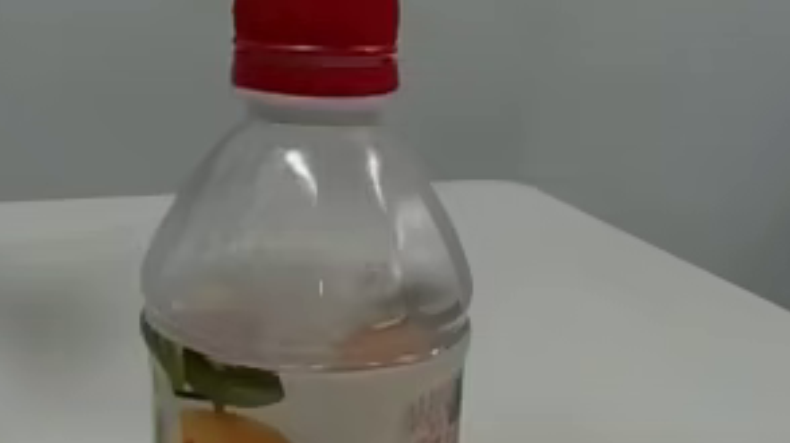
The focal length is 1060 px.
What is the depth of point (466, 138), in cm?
156.7
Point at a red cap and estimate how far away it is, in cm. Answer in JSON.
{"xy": [304, 30], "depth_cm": 18.4}
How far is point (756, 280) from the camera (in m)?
1.836
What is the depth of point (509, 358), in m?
0.580
